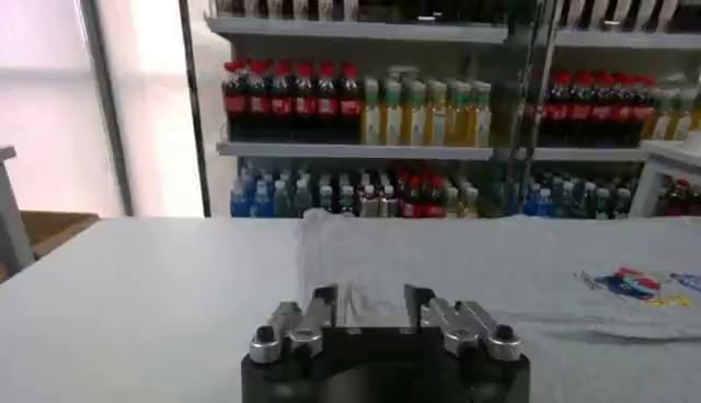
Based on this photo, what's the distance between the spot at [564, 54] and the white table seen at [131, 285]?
161.4 cm
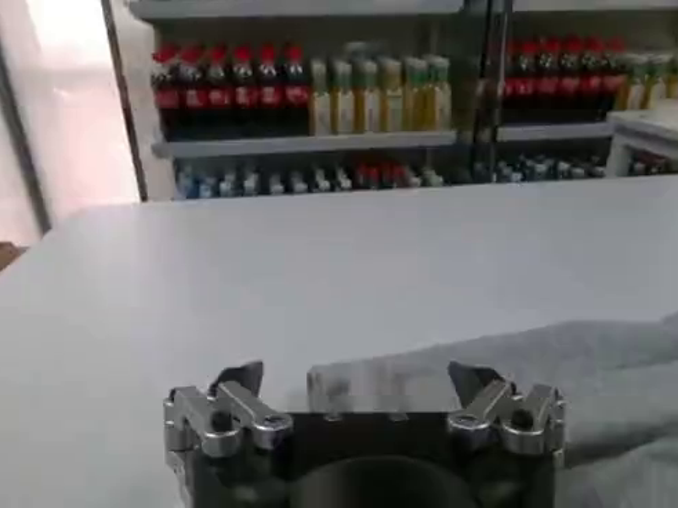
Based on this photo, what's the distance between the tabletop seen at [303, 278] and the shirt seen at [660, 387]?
27.2 cm
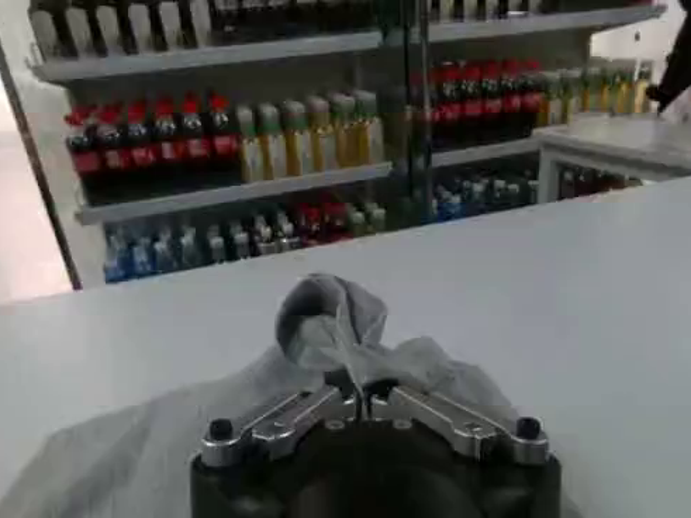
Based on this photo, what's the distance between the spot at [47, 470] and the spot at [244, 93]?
143.7 cm
